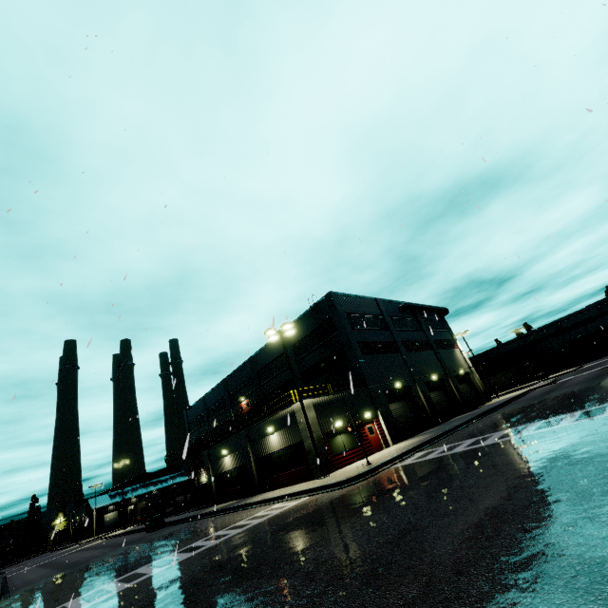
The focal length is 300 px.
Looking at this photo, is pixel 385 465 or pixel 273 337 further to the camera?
pixel 273 337

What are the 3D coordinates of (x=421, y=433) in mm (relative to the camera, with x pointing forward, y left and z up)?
(26953, -10402, -11497)

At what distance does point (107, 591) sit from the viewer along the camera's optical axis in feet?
32.4

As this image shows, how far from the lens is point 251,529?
1177 cm

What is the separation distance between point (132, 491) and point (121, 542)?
195 ft

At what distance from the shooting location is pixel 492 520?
5.01 metres

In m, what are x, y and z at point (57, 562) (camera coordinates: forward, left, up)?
(31.80, 25.79, -27.08)

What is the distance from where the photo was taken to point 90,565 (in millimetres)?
18703

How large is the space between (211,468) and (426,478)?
26.7 meters

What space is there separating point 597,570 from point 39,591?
2384 centimetres

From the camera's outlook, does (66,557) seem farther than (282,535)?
Yes

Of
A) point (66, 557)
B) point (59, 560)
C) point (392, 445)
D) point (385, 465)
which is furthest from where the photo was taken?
point (66, 557)

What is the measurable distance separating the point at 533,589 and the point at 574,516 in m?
1.82

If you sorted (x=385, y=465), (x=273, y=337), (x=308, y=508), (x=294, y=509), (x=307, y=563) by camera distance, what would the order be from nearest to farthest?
(x=307, y=563) < (x=308, y=508) < (x=294, y=509) < (x=385, y=465) < (x=273, y=337)

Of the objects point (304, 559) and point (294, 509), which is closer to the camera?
point (304, 559)

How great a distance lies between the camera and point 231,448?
1102 inches

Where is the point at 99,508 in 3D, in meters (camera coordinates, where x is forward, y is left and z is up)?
(72.81, 49.03, -49.03)

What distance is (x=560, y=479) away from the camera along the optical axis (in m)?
5.74

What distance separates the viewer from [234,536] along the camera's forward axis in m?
11.6

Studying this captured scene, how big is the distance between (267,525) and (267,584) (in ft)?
21.4

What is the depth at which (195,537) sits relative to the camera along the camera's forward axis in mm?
15039

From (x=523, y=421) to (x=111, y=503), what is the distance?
8785 centimetres

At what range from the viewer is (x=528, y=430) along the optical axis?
38.7ft
